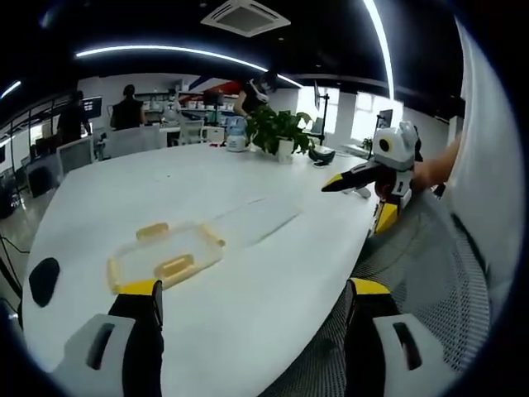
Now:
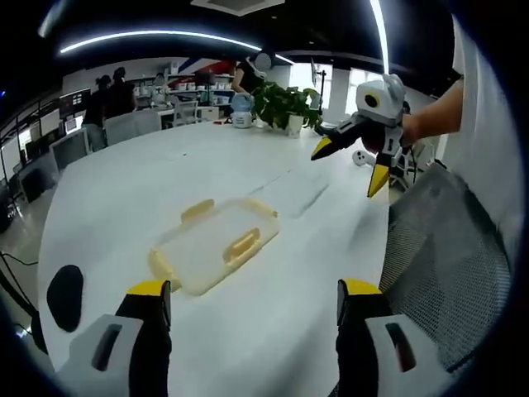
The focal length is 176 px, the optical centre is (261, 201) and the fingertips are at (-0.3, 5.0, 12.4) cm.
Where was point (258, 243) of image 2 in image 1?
[192, 268]
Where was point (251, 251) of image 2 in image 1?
[184, 273]
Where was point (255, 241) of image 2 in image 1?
[188, 266]
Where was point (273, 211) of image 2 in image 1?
[219, 240]
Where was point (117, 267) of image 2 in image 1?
[85, 266]
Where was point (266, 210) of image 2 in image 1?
[213, 238]
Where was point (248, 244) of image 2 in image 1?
[179, 267]
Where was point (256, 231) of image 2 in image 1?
[189, 257]
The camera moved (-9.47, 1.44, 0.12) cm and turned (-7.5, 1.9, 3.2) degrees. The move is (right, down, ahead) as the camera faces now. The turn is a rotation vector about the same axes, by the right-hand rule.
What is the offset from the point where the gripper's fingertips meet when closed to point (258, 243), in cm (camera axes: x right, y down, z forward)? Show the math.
Match in image 1: (192, 268)
Lens distortion: too large to triangulate
Depth by eye ~ 22.8 cm
Right of the camera ~ -0.4 cm
Down from the camera ~ 5.6 cm
Offset = (right, down, depth) - fingertips = (-0.4, 5.6, 22.8) - (-0.3, 5.0, 12.4) = (-0.1, 0.6, 10.4) cm
Would the fingertips close on that exact spot? no
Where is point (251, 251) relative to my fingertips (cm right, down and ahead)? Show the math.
Match in image 1: (184, 273)
Lens distortion: too large to triangulate
Depth by eye ~ 21.7 cm
Right of the camera ~ -1.3 cm
Down from the camera ~ 6.4 cm
Offset = (right, down, depth) - fingertips = (-1.3, 6.4, 21.7) - (-0.3, 5.0, 12.4) = (-1.0, 1.4, 9.3) cm
Would the fingertips close on that exact spot? no
